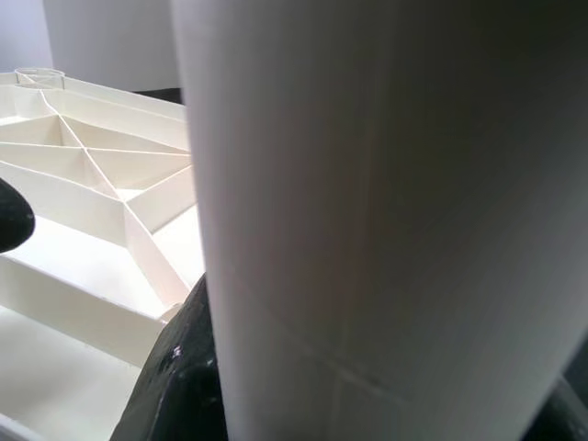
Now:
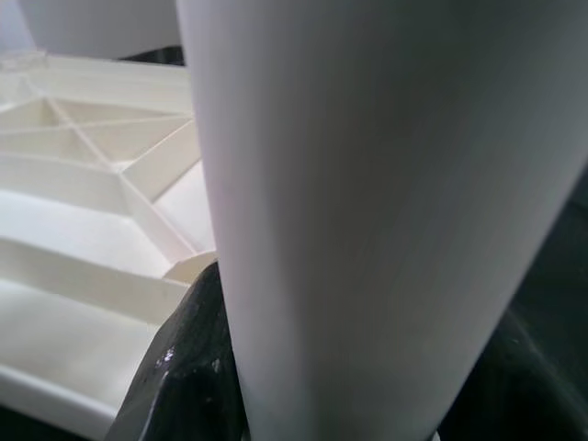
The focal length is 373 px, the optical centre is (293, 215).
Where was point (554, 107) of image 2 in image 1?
out of view
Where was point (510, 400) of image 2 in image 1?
out of view
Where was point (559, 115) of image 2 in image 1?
out of view
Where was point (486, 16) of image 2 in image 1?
out of view
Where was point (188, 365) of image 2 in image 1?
on the gripper
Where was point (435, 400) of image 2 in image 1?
out of view
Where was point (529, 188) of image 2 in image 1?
out of view
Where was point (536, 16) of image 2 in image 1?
out of view
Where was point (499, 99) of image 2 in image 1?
out of view
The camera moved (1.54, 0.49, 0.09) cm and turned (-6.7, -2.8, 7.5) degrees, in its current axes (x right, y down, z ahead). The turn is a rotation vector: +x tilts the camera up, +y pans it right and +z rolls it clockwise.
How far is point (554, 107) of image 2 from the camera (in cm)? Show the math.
In image 1: out of view, so can't triangulate
Depth by eye ≈ 4.2 cm
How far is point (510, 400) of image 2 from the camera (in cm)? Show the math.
In image 1: out of view, so can't triangulate
Depth by eye ≈ 5.6 cm
